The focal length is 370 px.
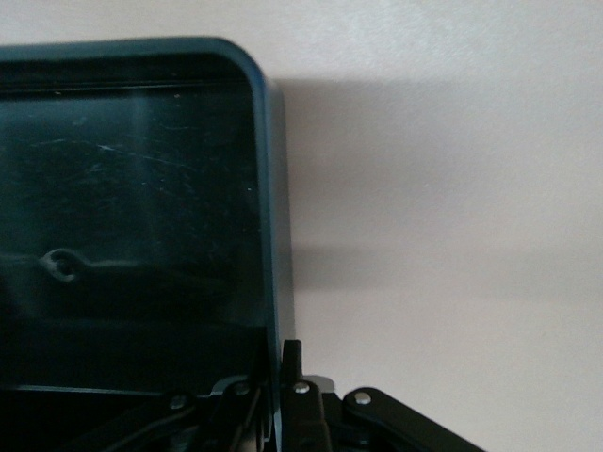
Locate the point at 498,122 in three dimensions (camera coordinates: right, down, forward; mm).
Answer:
(101, -54, 187)

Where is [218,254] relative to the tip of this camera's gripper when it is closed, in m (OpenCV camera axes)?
(-0.041, -0.043, 0.055)

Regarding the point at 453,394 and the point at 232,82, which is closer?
the point at 232,82

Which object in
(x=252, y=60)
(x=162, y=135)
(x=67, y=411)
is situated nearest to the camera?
(x=252, y=60)

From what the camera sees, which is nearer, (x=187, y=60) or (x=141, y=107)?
(x=187, y=60)

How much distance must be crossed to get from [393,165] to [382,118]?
0.085 feet

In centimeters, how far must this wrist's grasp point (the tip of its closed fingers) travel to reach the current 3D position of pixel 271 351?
3.3

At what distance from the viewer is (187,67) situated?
0.138m

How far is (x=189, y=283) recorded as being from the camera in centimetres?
22.8

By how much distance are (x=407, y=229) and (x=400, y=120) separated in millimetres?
62

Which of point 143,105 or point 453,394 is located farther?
point 453,394

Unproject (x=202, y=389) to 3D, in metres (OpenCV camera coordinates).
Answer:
(-0.062, 0.098, 0.220)

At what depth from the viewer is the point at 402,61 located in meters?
0.178

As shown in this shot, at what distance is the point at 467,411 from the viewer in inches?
10.44

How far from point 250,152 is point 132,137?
0.065 m

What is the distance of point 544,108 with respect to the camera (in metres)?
0.183

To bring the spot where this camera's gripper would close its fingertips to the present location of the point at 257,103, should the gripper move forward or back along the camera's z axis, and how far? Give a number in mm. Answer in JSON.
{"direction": "back", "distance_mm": 60}

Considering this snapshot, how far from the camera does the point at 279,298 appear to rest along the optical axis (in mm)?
133

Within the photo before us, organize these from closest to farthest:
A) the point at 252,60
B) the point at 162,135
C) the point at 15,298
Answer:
the point at 252,60
the point at 162,135
the point at 15,298

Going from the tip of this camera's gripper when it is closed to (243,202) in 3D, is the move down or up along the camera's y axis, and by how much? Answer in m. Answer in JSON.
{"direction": "up", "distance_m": 0.074}

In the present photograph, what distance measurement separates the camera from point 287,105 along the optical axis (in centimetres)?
18.9

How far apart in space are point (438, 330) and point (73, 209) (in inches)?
9.41

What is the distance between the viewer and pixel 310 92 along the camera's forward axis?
186mm

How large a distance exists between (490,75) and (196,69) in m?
0.140

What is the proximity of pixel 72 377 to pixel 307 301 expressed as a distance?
155 millimetres

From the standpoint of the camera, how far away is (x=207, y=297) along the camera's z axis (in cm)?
23.0

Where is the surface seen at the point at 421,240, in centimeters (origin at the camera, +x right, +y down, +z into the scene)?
(6.9, 0.8, 21.5)
